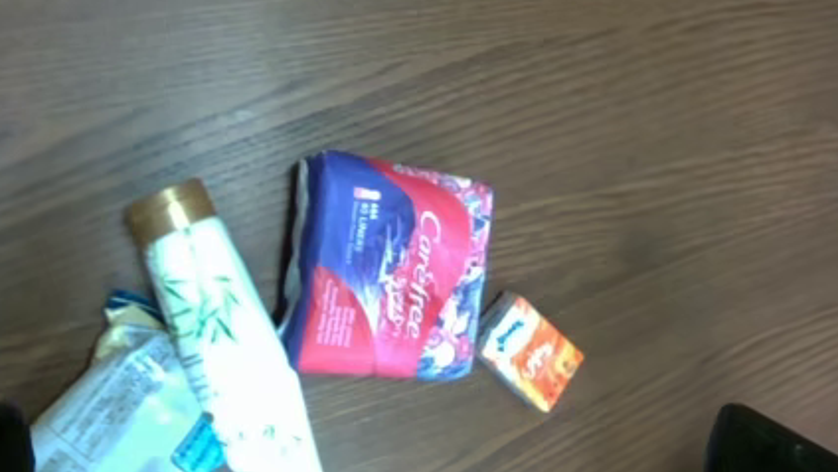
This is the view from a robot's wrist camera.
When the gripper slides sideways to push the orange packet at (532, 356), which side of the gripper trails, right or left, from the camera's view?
left
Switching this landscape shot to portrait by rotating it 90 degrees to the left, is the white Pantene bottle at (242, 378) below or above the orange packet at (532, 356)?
below
